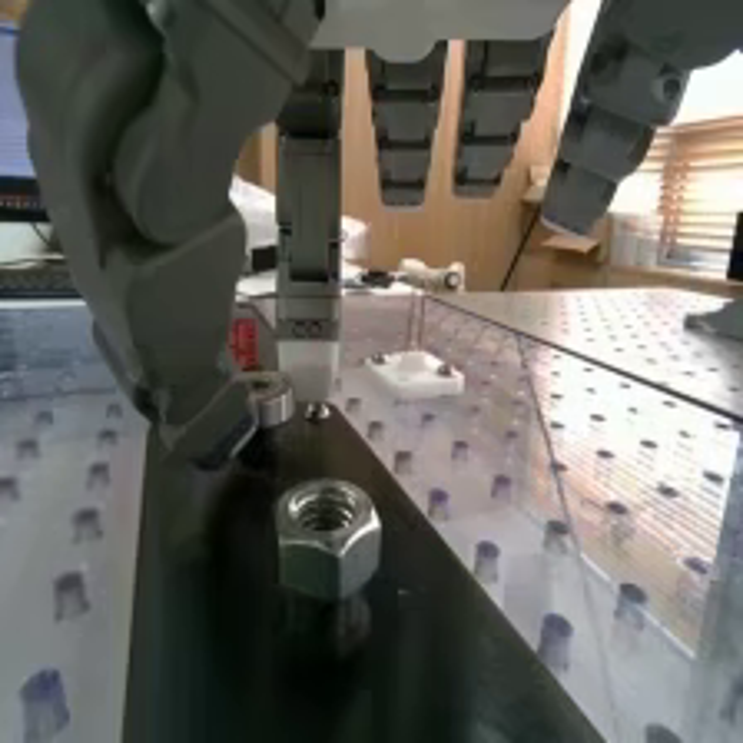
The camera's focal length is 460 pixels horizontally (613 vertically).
<question>What's the actual width across the nut @ [343, 535]? Answer in a sentence.</question>
<answer>Width-wise, the nut @ [343, 535] comes in at 1.7 centimetres.</answer>
<question>How far into the scene is the nut @ [343, 535], counting from the camera? Answer in a sentence.</question>
<answer>In camera coordinates, the nut @ [343, 535] has a depth of 7.7 centimetres.</answer>
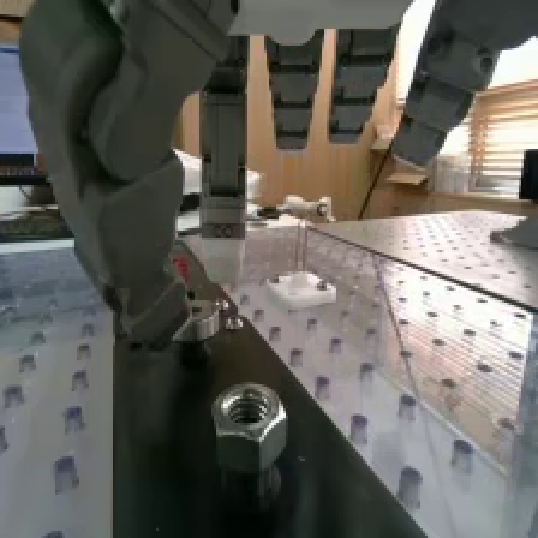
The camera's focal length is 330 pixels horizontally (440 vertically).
<question>How far into the scene is the nut @ [255, 440], counting from the camera? Answer in a sentence.</question>
<answer>In camera coordinates, the nut @ [255, 440] has a depth of 7.8 centimetres.</answer>
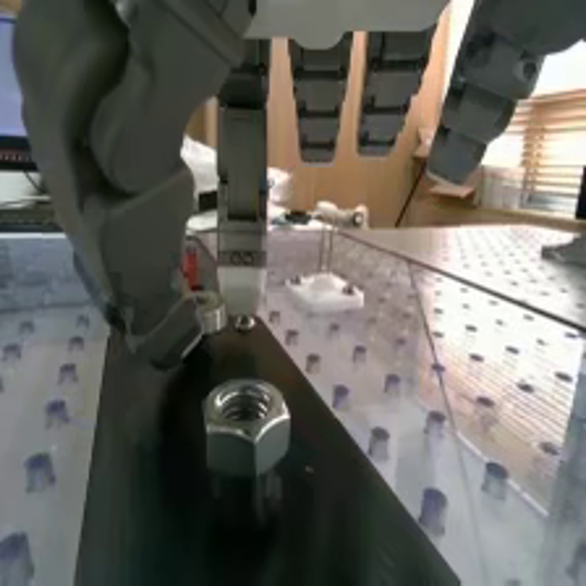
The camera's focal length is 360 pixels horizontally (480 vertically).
<question>How far into the scene is the nut @ [249, 448], counting from the camera? Answer in a sentence.</question>
<answer>In camera coordinates, the nut @ [249, 448] has a depth of 7.2 centimetres.</answer>
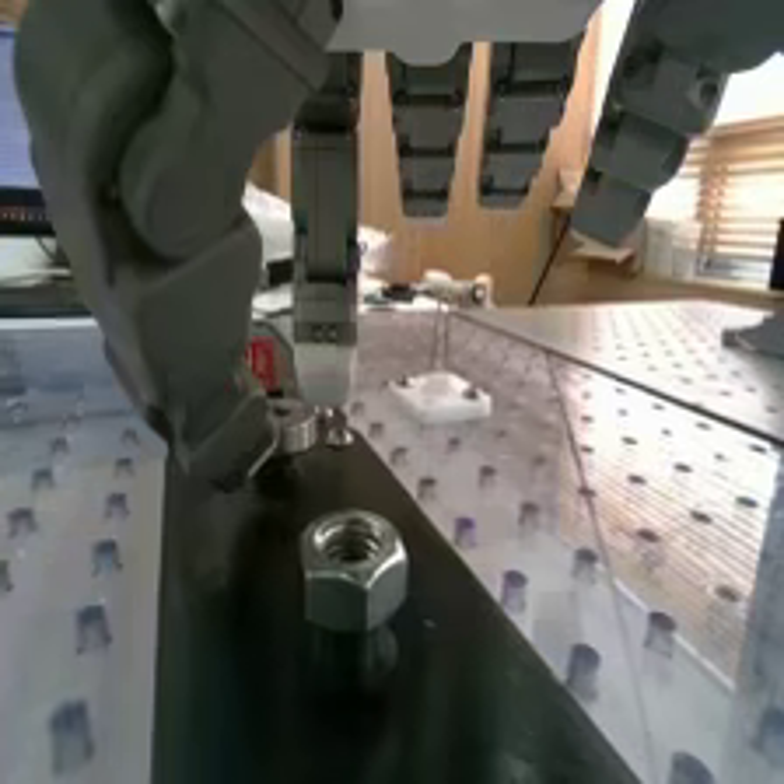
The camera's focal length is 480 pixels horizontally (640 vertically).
<question>How far into the scene is the nut @ [372, 579], counting from the camera? Answer in a sentence.</question>
<answer>In camera coordinates, the nut @ [372, 579] has a depth of 8.0 centimetres.</answer>
